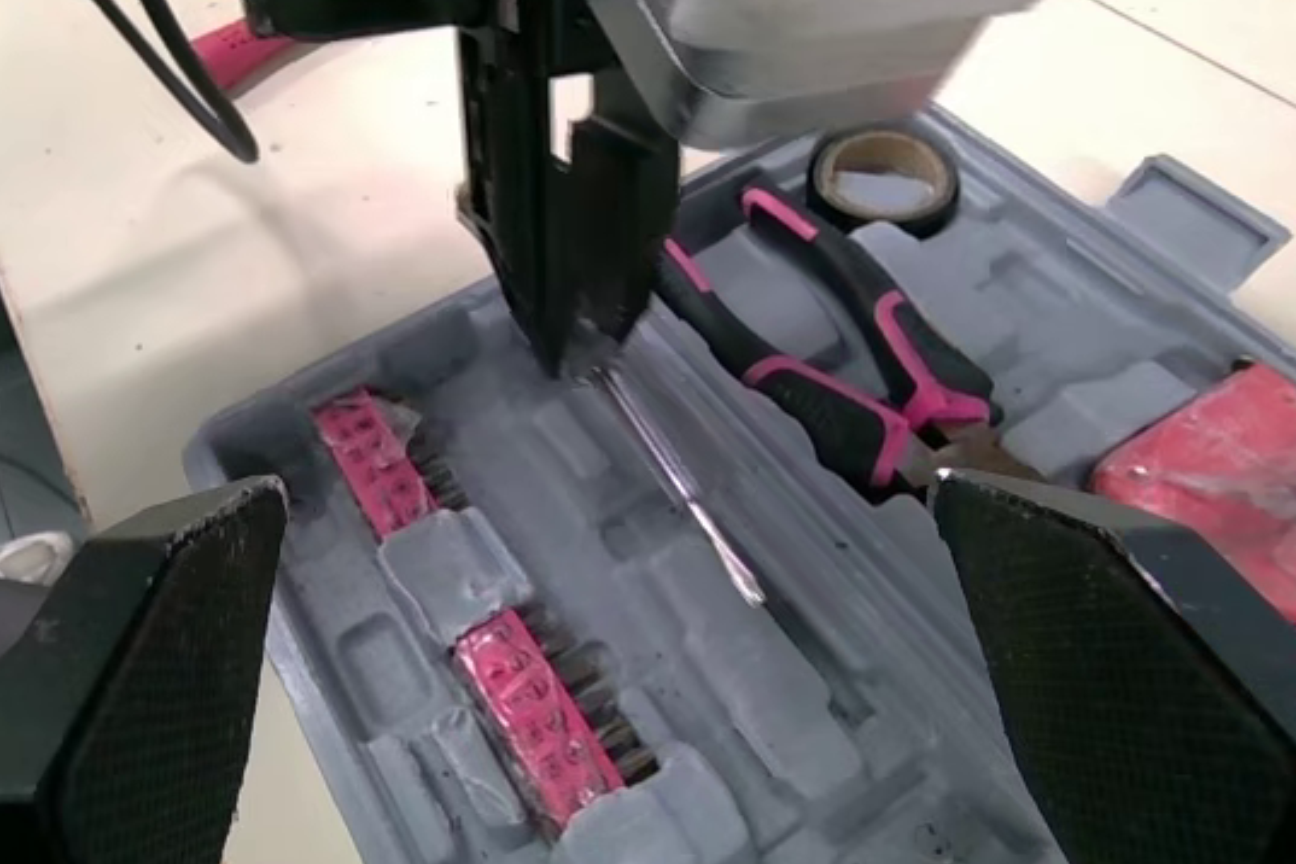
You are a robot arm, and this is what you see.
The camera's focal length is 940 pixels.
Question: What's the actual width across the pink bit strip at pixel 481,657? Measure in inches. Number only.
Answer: 0.7

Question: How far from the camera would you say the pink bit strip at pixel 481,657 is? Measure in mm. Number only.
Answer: 208

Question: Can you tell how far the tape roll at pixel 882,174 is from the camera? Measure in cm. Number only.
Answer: 29.1

